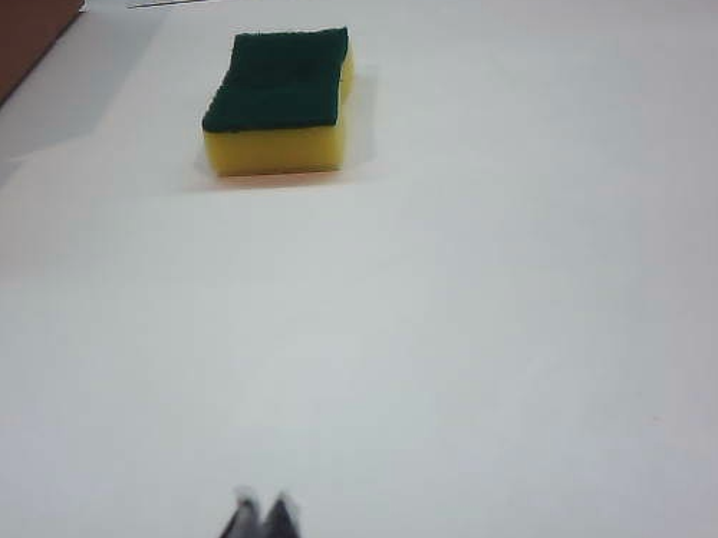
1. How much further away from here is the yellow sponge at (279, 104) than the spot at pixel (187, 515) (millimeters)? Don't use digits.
One hundred twenty-four millimetres
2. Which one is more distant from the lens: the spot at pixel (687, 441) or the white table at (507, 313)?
The white table at (507, 313)
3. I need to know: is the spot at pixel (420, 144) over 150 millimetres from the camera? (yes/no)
Yes
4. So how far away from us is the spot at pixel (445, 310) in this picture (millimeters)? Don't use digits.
Two hundred sixty-three millimetres
